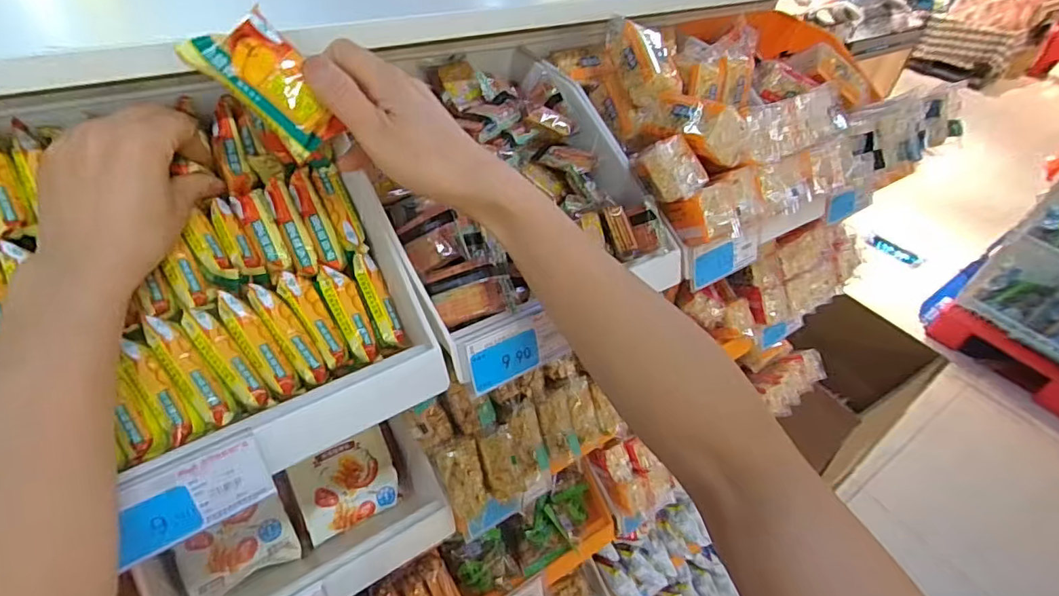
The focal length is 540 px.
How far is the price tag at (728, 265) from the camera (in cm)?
47.0
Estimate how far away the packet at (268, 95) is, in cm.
30.2
